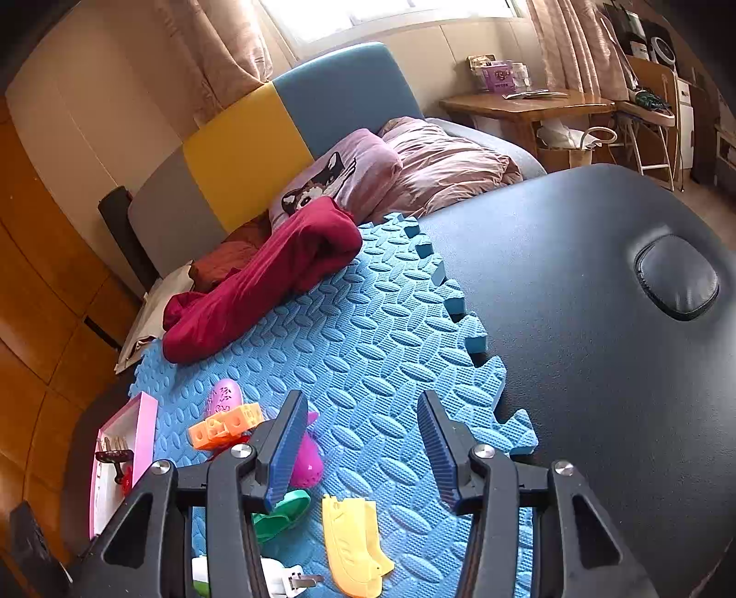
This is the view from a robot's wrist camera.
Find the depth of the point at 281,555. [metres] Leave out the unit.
0.146

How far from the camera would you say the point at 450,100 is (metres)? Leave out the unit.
0.813

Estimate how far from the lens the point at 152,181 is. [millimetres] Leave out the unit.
730

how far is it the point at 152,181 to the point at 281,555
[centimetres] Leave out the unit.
114.4

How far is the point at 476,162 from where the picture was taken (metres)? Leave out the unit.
0.389

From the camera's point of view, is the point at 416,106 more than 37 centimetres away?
Yep.

